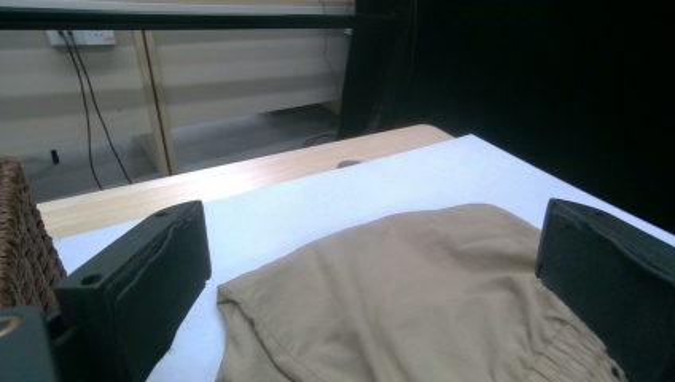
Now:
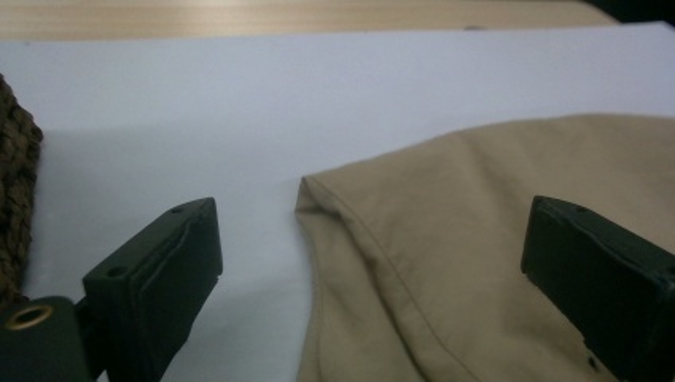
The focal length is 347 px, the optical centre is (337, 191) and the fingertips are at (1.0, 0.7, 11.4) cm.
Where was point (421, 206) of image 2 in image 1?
[282, 288]
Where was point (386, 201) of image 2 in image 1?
[259, 289]
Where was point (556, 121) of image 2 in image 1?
[371, 224]
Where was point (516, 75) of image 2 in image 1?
[362, 194]
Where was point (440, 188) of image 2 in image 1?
[294, 277]
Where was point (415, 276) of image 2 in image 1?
[274, 323]
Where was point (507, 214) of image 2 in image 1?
[329, 284]
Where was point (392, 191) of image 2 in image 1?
[266, 284]
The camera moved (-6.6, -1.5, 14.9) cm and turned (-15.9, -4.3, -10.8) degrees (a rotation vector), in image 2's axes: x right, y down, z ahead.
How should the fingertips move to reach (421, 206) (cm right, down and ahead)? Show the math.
In image 1: (282, 288)
Lens distortion: small
Without the rotation = (282, 288) rotated by (15.9, 4.3, 10.8) degrees = (302, 180)
Parallax in x = 302 - 421 = -119 px
Pixels from centre = 302 - 337 = -35 px
Depth = (focal length * move right - pixels from centre * move ahead) / parallax = (347 * (-6.6) - (-35) * 14.9) / (-119) = (-2290.2 - (-521.5)) / (-119) = -1768.7 / (-119) = 14.9 cm
Right of the camera = (x - centre x) * depth / focal length = (421 - 337) * 14.9 / 347 = 3.6 cm
Down from the camera = (y - centre y) * depth / focal length = (206 - 191) * 14.9 / 347 = 0.6 cm
From the fingertips = (right, down, depth) - fingertips = (3.6, 0.6, 14.9) - (1.0, 0.7, 11.4) = (2.6, -0.1, 3.5) cm
Between the fingers? no
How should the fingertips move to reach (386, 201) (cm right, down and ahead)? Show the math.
In image 1: (259, 289)
Lens distortion: small
Without the rotation = (259, 289) rotated by (15.9, 4.3, 10.8) degrees = (281, 177)
Parallax in x = 281 - 386 = -105 px
Pixels from centre = 281 - 337 = -56 px
Depth = (focal length * move right - pixels from centre * move ahead) / parallax = (347 * (-6.6) - (-56) * 14.9) / (-105) = (-2290.2 - (-834.4)) / (-105) = -1455.8 / (-105) = 13.9 cm
Right of the camera = (x - centre x) * depth / focal length = (386 - 337) * 13.9 / 347 = 2.0 cm
Down from the camera = (y - centre y) * depth / focal length = (201 - 191) * 13.9 / 347 = 0.4 cm
From the fingertips = (right, down, depth) - fingertips = (2.0, 0.4, 13.9) - (1.0, 0.7, 11.4) = (1.0, -0.3, 2.5) cm
Between the fingers? no
